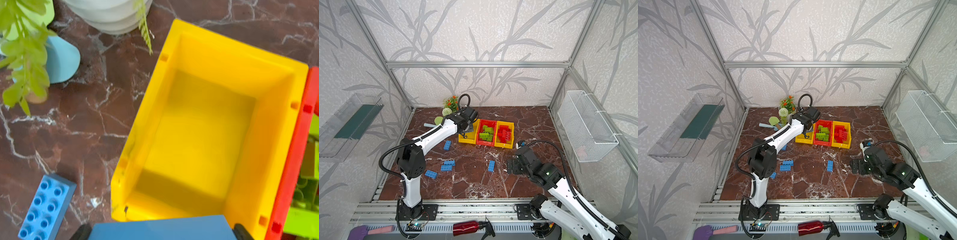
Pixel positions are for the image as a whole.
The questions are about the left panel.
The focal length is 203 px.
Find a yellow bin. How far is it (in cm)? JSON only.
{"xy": [271, 145], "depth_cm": 16.4}
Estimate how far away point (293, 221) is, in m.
0.168
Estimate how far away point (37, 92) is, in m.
0.156
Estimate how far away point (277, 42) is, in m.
0.252
